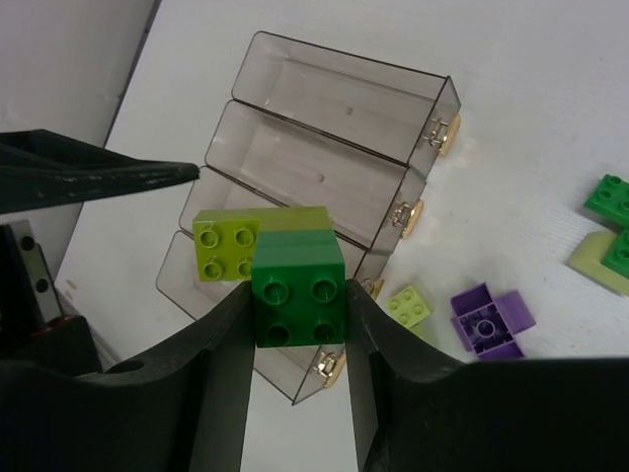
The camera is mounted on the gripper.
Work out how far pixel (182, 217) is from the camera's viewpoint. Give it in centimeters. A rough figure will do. Roughly 46 cm.
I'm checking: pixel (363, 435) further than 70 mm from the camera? yes
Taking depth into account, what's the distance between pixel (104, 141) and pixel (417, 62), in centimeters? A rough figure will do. 58 cm
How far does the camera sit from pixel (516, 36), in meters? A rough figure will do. It's about 0.36 m away.
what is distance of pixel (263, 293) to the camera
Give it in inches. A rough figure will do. Pixel (263, 293) sits about 5 in away.
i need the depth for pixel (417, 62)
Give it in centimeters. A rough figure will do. Depth: 40 cm.
